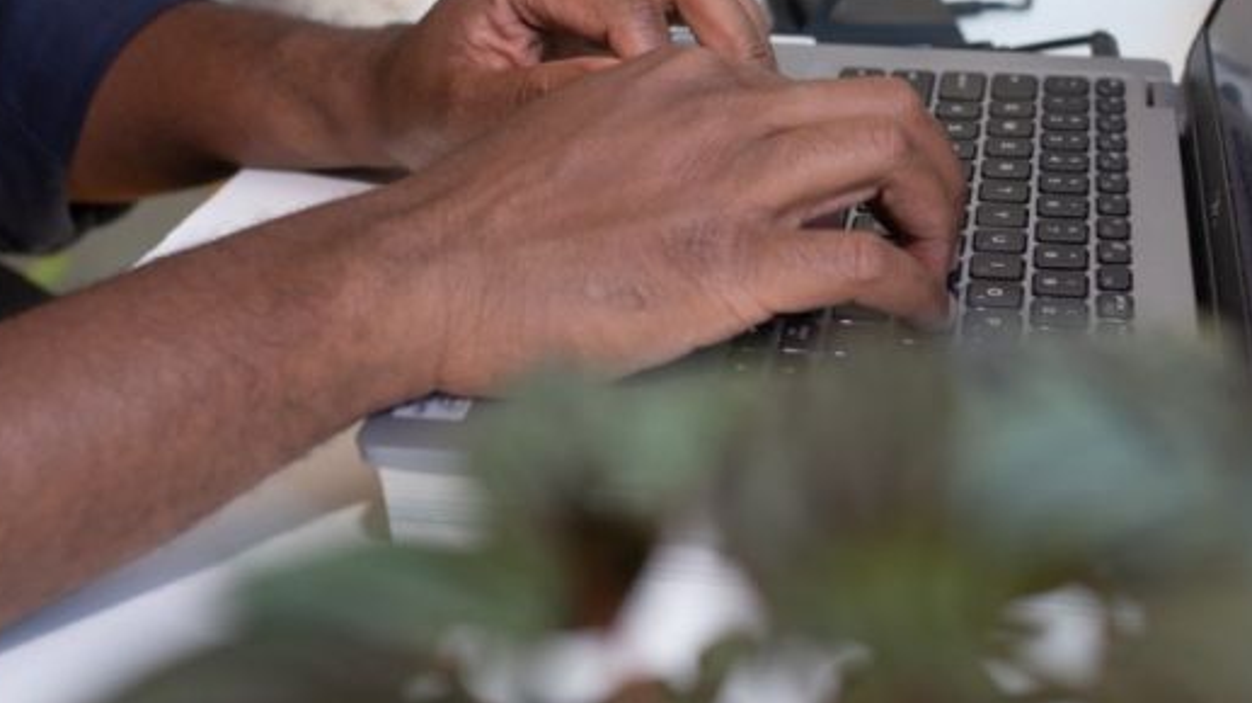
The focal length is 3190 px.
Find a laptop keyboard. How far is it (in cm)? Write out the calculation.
Position in the image: (1006, 224)
Opposite edges: (778, 369), (1132, 88)
Span in pixels = sqrt((1132 - 778)^2 + (369 - 88)^2) = 452 px
Real span ≈ 14.4 cm
Distance = focal length * real span / span in pixels = 3190 * 14.4 / 452 = 101.6 cm
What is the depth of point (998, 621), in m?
0.498
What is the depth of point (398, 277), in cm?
88.2
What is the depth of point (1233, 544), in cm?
49.8
